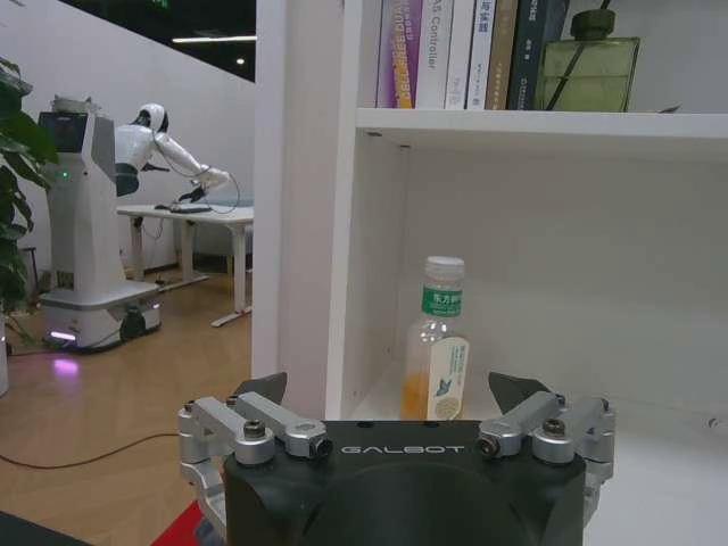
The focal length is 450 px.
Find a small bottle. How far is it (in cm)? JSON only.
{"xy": [436, 364], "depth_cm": 45.1}
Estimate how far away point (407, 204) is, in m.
0.67
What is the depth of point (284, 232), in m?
0.75
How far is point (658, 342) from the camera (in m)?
0.60
